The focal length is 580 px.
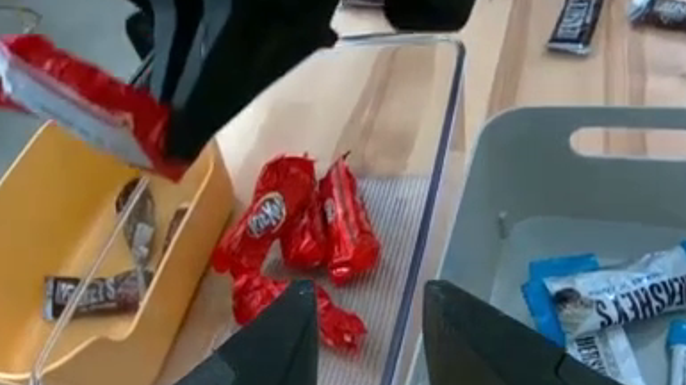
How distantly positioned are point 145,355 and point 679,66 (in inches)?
15.07

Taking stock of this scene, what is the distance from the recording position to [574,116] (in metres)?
0.284

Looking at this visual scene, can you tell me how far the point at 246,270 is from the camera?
1.125 ft

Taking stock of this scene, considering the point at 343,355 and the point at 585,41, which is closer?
the point at 343,355

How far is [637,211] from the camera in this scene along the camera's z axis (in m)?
0.309

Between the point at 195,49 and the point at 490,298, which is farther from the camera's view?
the point at 490,298

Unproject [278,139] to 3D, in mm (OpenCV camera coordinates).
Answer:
(-51, -41, 453)

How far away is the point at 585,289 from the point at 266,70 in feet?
0.581

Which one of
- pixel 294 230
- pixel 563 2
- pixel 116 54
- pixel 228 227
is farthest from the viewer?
pixel 116 54

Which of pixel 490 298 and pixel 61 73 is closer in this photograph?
pixel 61 73

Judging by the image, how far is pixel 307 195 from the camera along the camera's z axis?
0.362m

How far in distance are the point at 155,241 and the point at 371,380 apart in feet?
0.626

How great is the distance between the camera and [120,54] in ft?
8.313

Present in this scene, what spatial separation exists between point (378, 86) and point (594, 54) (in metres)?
0.158

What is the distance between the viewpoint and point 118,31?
2701mm

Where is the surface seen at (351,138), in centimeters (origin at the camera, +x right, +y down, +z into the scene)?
(0.6, -4.0, 43.2)

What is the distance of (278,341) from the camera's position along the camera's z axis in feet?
0.255

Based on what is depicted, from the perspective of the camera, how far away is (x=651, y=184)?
294 millimetres

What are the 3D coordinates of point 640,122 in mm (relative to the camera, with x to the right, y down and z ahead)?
(137, -32, 272)

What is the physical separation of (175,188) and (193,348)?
127 millimetres

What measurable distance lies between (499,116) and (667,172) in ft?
0.278

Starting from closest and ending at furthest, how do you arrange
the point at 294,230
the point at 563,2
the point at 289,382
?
the point at 289,382 → the point at 294,230 → the point at 563,2

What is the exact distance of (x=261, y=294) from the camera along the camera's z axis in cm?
33.1
